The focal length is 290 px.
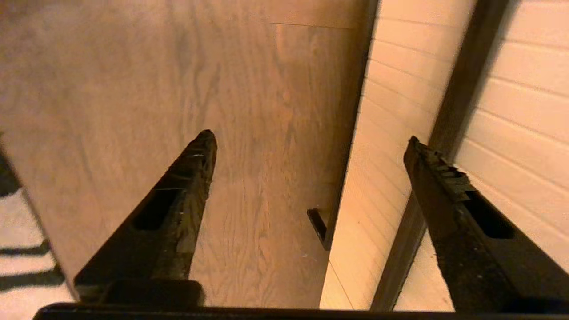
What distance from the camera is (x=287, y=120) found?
462mm

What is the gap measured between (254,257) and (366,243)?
314mm

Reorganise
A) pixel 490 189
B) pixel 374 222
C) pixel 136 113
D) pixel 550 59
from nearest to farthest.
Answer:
pixel 550 59, pixel 490 189, pixel 374 222, pixel 136 113

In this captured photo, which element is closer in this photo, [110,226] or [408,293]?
[408,293]

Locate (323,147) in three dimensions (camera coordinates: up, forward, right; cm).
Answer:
(2.3, 50.6, 6.6)

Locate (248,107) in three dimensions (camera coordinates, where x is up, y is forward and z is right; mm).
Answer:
(80, 433, -57)

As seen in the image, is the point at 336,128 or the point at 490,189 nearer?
the point at 490,189

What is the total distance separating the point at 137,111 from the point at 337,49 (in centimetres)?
29.9

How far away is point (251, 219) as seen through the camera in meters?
0.544

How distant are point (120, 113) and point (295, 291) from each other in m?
0.549

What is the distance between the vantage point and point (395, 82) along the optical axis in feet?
0.879

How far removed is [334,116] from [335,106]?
0.017m

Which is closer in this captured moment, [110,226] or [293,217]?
[110,226]

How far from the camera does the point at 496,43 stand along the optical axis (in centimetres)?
16.6

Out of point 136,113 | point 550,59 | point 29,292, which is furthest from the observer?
point 29,292

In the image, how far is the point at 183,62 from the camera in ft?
1.238

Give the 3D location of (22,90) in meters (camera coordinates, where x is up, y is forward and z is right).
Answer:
(0.085, 0.342, -0.321)

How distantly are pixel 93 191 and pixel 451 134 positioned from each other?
0.473 m

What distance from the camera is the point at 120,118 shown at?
0.390 metres

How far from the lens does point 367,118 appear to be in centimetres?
32.1

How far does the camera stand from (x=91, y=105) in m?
0.372

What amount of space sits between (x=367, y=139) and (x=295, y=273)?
0.443 meters

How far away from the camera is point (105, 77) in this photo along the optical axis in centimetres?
36.1
